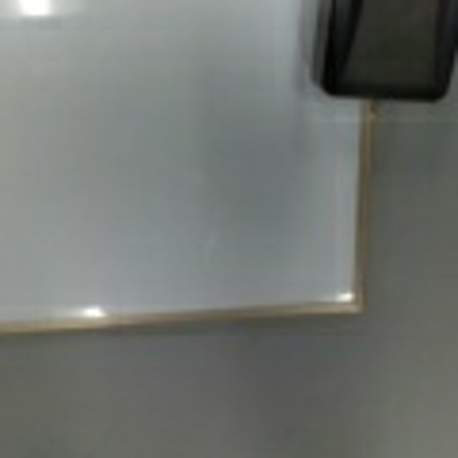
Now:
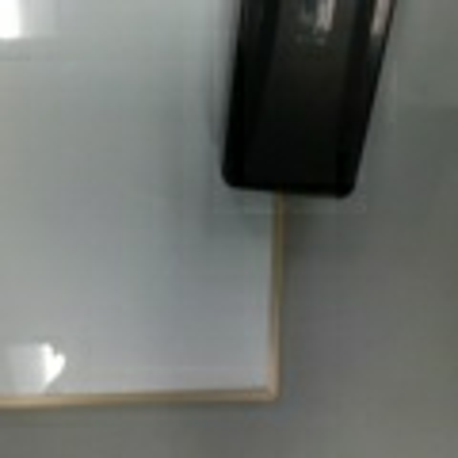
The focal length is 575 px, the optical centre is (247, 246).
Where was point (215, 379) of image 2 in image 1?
[302, 295]
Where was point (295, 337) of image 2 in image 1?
[376, 254]
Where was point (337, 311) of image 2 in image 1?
[417, 226]
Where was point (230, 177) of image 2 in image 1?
[330, 85]
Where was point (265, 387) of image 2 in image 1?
[348, 301]
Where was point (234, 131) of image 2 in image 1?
[334, 40]
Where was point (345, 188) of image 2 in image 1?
[437, 93]
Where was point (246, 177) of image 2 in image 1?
[344, 85]
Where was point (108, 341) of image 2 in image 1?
[203, 261]
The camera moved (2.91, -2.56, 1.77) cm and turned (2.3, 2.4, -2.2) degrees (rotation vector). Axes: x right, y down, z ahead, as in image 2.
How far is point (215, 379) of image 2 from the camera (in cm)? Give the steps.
Same point in image 1: (302, 295)
Lens distortion: small
Without the rotation = (302, 295) rotated by (-2.3, -2.4, 2.2) degrees = (276, 320)
Parallax in x = 276 - 215 = 61 px
Pixels from centre = 276 - 247 = 29 px
Depth = (focal length * move right - pixels from centre * move ahead) / parallax = (575 * 2.91 - 29 * 1.77) / 61 = (1673.25 - 51.33) / 61 = 1621.92 / 61 = 26.6 cm
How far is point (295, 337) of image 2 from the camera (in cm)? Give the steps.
Same point in image 1: (376, 254)
Lens distortion: small
Without the rotation = (376, 254) rotated by (-2.3, -2.4, 2.2) degrees = (350, 281)
Parallax in y = 281 - 337 = -56 px
Pixels from centre = 281 - 246 = 35 px
Depth = (focal length * move down - pixels from centre * move ahead) / parallax = (575 * (-2.56) - 35 * 1.77) / (-56) = (-1472 - 61.95) / (-56) = -1533.95 / (-56) = 27.4 cm
